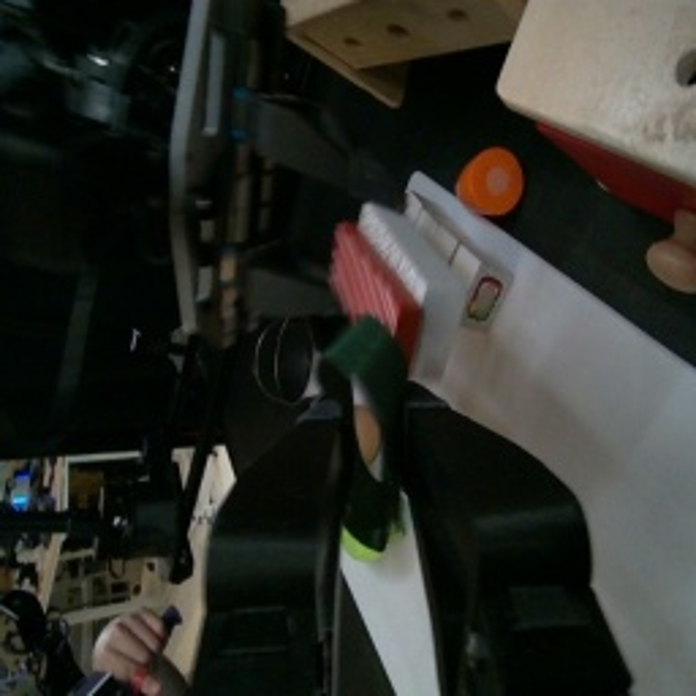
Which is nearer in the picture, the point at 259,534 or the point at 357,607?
the point at 259,534

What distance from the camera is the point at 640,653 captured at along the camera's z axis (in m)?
0.20

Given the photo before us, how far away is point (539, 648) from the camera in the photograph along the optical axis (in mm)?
66

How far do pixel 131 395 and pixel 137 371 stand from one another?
46 millimetres

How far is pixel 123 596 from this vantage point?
3334 millimetres

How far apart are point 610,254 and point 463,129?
149 mm

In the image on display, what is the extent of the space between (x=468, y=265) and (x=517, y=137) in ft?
0.28

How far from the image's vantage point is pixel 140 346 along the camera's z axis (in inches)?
32.85

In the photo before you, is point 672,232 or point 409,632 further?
point 409,632

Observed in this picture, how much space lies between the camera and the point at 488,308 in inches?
11.41

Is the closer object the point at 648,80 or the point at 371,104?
the point at 648,80

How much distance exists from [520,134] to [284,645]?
0.995ft

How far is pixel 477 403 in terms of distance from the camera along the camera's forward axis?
0.30 meters

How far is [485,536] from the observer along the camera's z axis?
0.07 metres

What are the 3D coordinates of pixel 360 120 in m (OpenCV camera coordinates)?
(0.014, -0.189, 0.471)

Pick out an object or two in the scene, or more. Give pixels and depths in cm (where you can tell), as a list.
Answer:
- orange disc (490, 183): 29.6 cm
- dark green wrap strip (362, 384)

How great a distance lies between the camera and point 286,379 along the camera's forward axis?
0.54 metres

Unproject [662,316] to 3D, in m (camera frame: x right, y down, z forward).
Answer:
(0.160, -0.012, 0.215)
